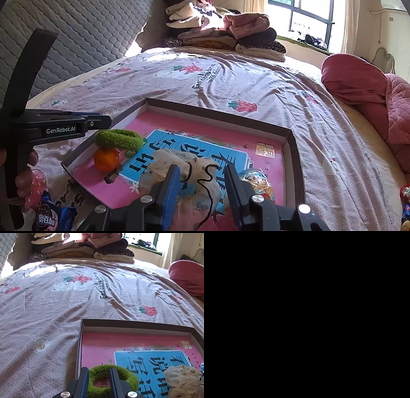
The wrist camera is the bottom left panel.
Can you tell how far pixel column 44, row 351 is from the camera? Around 19.1 cm
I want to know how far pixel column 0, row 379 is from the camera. Around 12.3 cm
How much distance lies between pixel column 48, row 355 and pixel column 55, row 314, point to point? Around 11.8 cm
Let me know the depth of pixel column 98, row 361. Around 19.3 cm
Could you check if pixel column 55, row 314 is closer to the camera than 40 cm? Yep
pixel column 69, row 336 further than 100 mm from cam Yep
